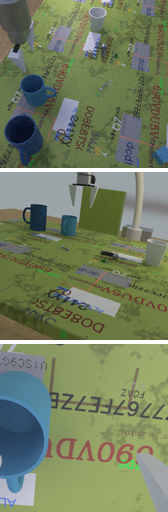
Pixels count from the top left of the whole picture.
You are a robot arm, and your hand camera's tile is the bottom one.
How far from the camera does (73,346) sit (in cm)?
23.0

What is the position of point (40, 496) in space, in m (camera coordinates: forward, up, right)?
(0.303, -0.090, -0.057)

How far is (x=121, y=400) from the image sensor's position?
25.9 cm

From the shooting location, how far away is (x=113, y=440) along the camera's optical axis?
0.279m

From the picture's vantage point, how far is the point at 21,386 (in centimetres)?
18.9

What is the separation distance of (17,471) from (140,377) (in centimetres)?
15.6

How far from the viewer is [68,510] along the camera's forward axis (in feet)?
1.040

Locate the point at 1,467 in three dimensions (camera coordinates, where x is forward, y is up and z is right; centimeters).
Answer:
(19.5, -3.3, -7.0)

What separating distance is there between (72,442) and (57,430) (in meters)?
0.023

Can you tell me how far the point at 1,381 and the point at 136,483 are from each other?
8.27 inches

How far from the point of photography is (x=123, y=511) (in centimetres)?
32.7

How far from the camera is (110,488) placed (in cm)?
30.8

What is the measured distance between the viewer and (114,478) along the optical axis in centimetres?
30.2
